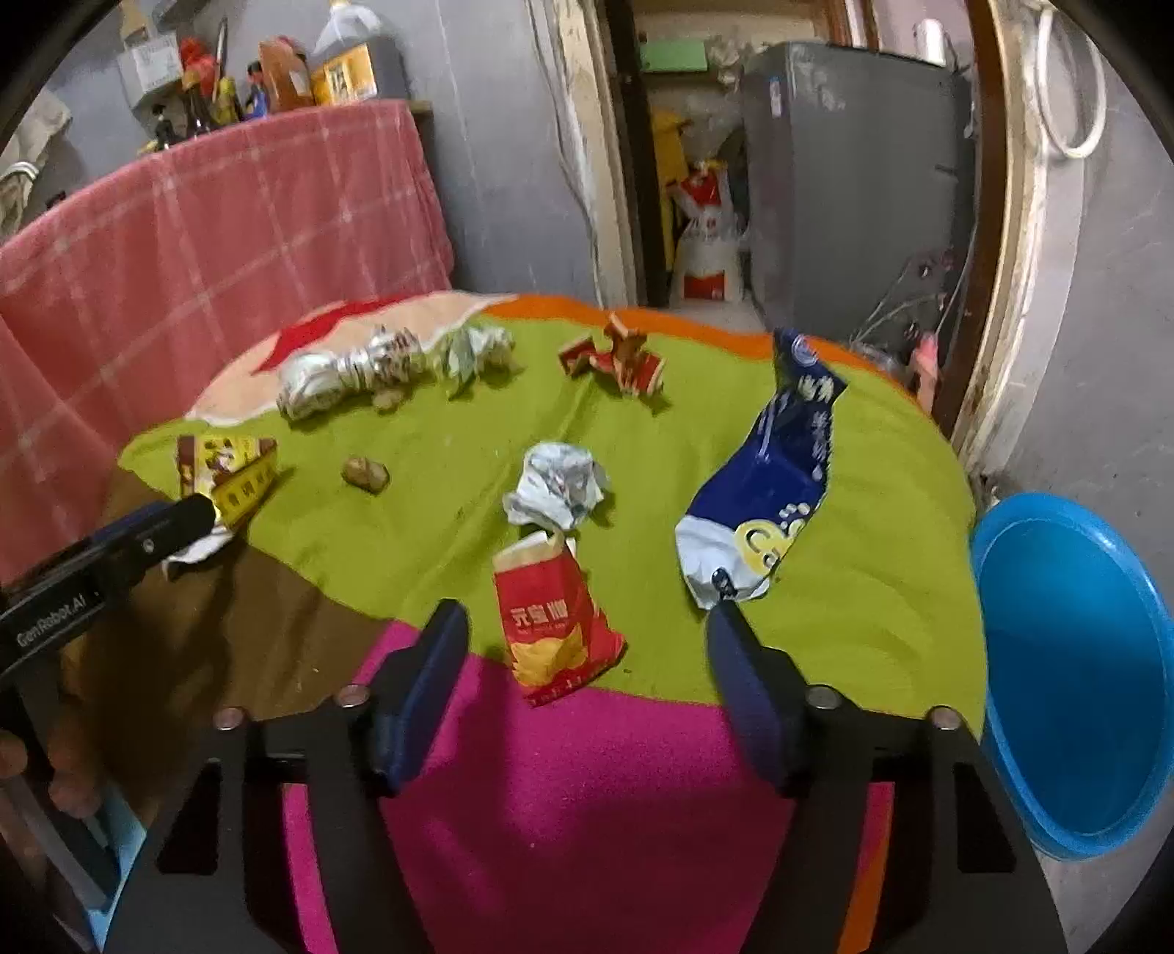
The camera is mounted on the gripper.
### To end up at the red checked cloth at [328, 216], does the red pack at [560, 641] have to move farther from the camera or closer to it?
farther

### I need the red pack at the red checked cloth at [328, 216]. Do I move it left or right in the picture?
left

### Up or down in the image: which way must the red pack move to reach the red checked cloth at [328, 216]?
up

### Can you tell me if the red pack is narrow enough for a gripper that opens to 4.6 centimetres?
yes

